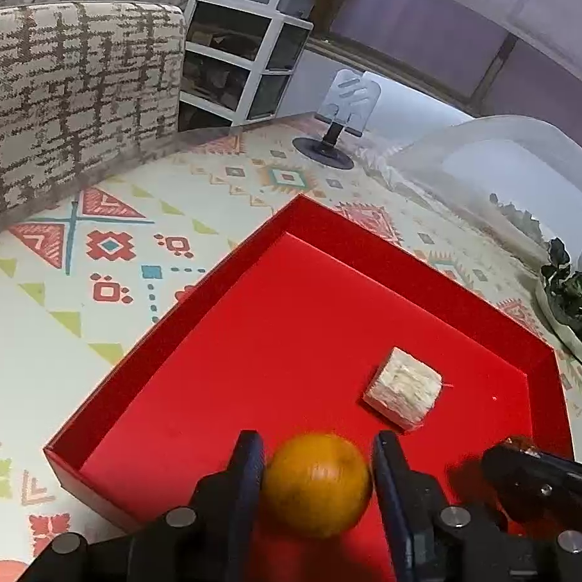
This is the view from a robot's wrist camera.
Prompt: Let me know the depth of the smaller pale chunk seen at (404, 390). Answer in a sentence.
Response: Seen from the camera, the smaller pale chunk seen at (404, 390) lies at a depth of 18.4 cm.

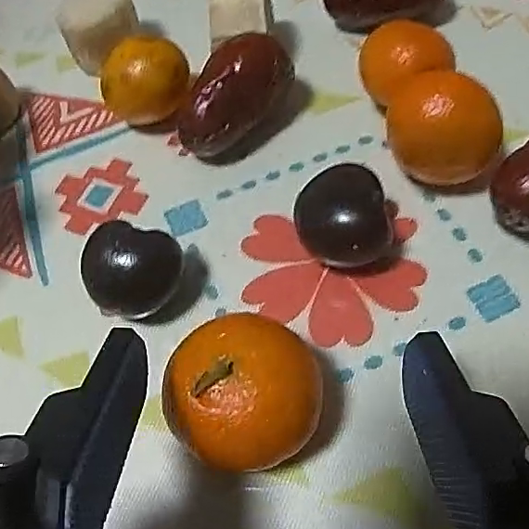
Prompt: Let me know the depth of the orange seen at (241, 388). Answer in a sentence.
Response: Seen from the camera, the orange seen at (241, 388) lies at a depth of 11.3 cm.

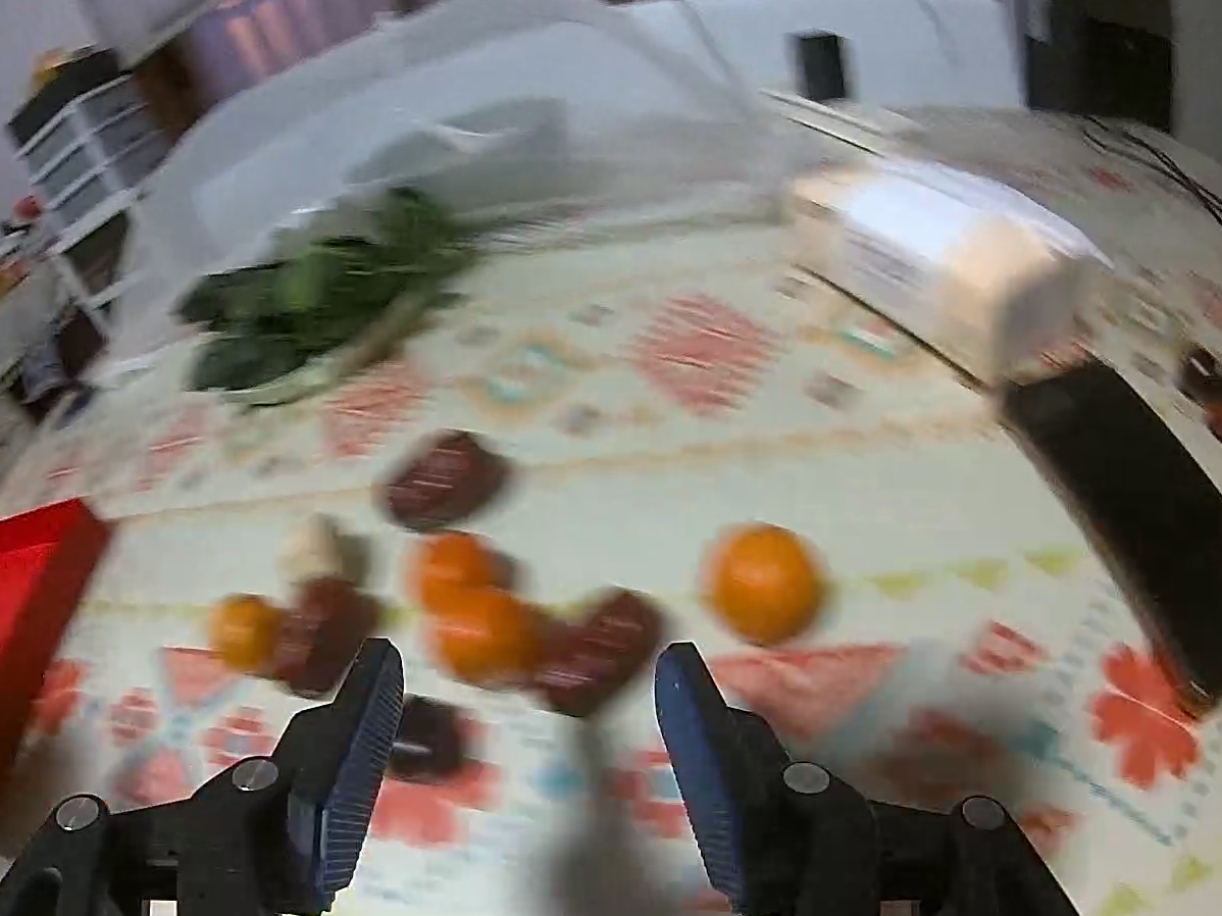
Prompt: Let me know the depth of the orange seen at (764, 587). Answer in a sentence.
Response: Seen from the camera, the orange seen at (764, 587) lies at a depth of 16.7 cm.

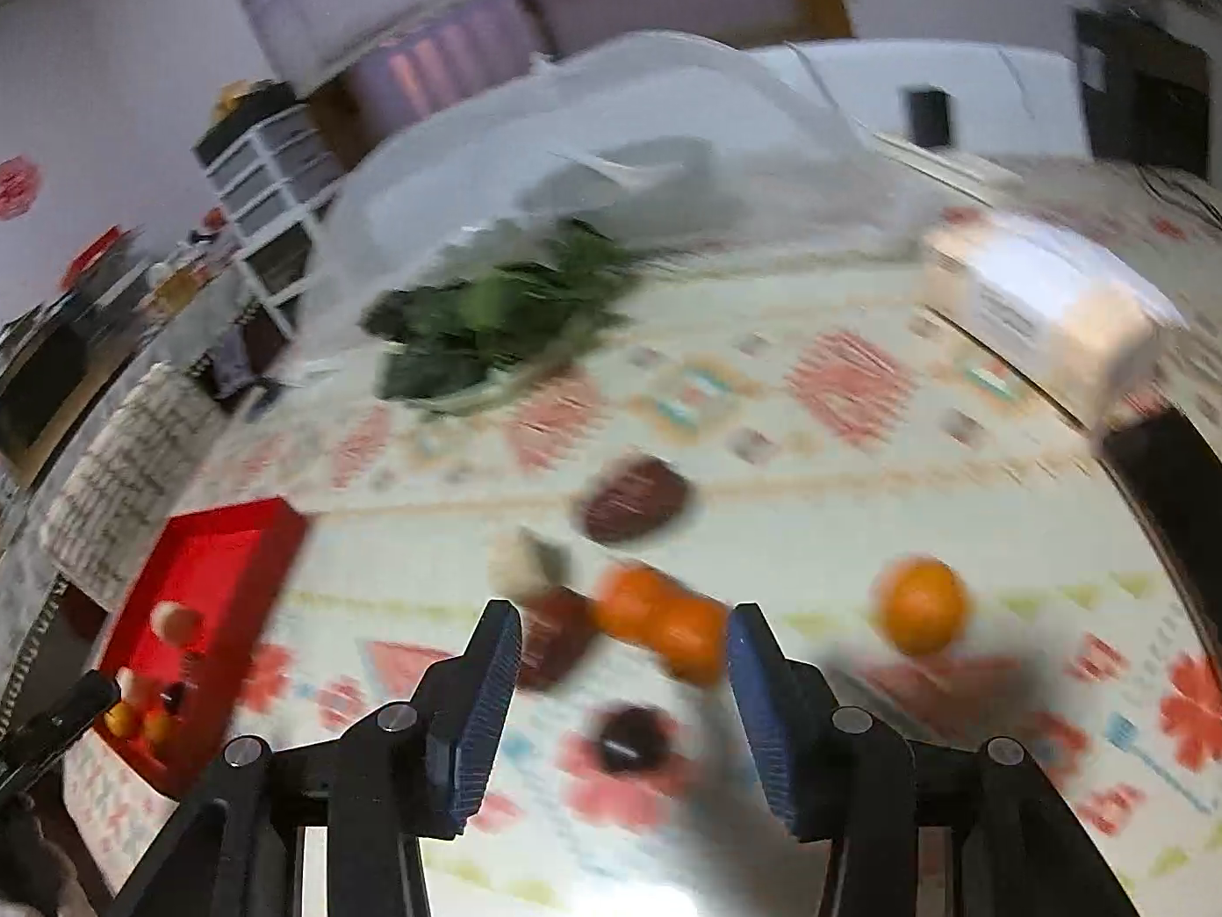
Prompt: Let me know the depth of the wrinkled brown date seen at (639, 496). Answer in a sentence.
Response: Seen from the camera, the wrinkled brown date seen at (639, 496) lies at a depth of 24.2 cm.

